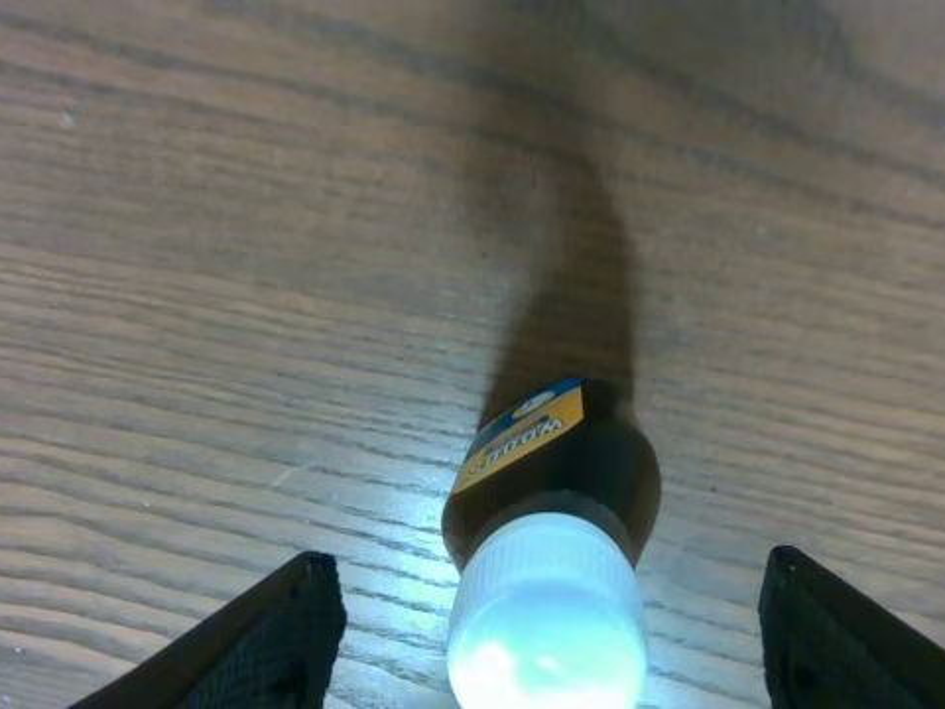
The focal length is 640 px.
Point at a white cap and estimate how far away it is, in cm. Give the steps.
Position in the image: (544, 648)
Edges: (453, 611), (640, 611)
Apparent size = 640 - 453 = 187 px
Physical size: about 2.8 cm
Depth = focal length * physical size / apparent size = 640 * 2.8 / 187 = 9.6 cm
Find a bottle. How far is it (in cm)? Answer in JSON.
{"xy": [566, 607], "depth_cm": 9.2}
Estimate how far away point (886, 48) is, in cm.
18.1
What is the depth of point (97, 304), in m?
0.20
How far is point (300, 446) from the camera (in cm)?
20.5
